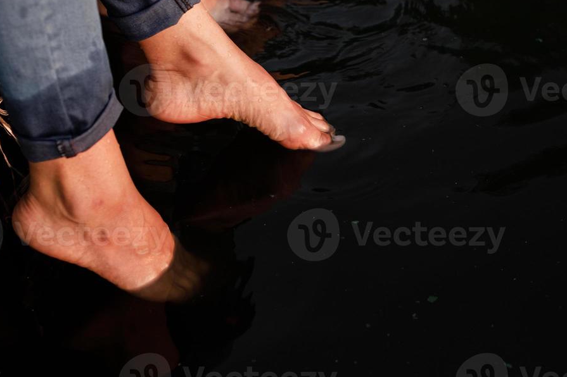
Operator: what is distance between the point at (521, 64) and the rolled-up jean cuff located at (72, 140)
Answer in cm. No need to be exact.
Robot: It's about 71 cm.
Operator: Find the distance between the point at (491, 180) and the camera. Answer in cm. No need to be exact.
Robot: I'd estimate 154 cm.
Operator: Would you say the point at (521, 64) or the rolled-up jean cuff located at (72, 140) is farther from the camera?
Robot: the point at (521, 64)
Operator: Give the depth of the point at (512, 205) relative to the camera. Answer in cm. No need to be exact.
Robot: Maybe 151 cm.
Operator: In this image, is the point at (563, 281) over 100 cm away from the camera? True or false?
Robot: True.
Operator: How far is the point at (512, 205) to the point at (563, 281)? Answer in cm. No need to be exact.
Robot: About 13 cm, straight-line.
